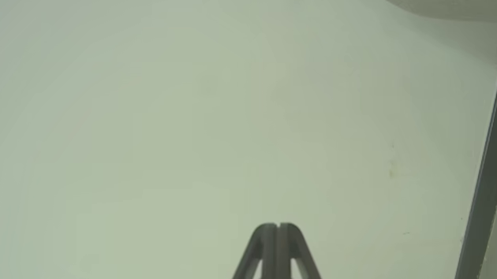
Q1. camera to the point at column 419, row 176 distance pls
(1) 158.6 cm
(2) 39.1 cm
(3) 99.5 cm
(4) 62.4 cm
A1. 4

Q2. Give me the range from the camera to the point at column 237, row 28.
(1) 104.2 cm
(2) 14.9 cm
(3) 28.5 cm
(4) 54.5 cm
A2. 4

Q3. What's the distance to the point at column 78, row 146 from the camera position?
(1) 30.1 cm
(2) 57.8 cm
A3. 2

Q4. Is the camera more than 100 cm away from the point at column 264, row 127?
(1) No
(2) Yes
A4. 1

